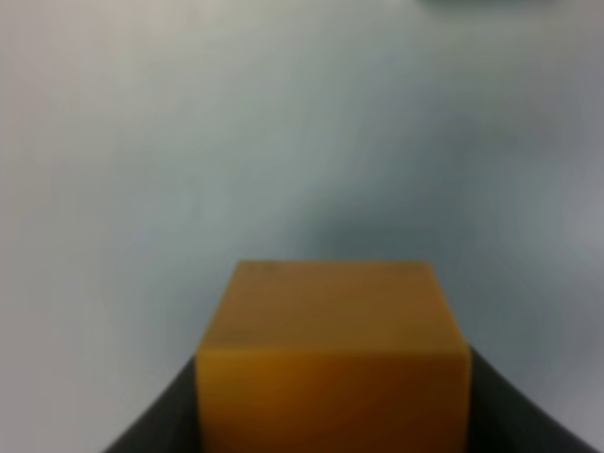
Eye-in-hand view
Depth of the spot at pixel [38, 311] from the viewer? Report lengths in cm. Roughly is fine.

20 cm.

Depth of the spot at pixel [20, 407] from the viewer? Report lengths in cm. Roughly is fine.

21 cm.

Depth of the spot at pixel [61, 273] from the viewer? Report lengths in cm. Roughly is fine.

19 cm.

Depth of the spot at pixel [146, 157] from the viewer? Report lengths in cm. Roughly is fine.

19 cm.

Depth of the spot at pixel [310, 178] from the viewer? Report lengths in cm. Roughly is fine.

19 cm.

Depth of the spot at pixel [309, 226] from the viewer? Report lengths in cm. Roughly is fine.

20 cm.

